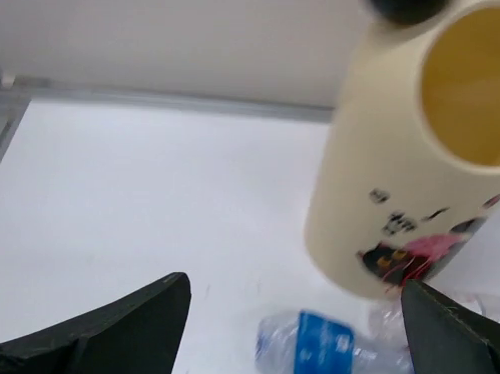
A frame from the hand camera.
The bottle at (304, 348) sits 16.6 inches from the camera.
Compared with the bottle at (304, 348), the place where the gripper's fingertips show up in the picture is higher.
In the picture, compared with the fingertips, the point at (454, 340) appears lower.
